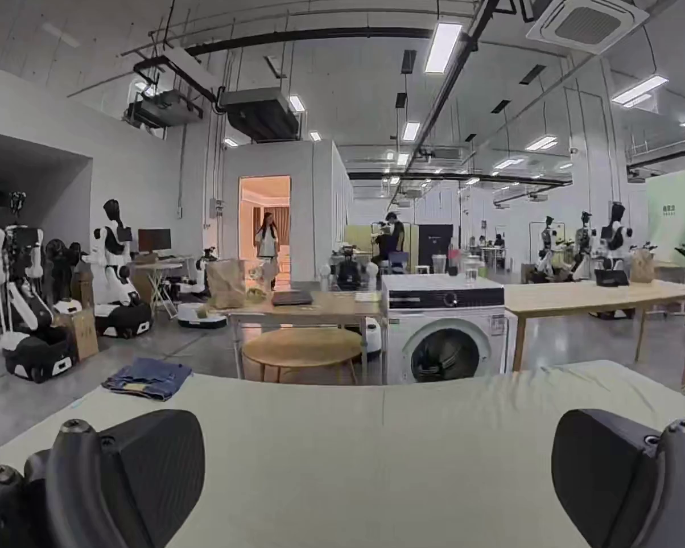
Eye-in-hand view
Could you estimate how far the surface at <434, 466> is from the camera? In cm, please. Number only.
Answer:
63
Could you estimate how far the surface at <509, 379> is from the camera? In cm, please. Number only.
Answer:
103
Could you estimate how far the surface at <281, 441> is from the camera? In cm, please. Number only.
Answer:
76
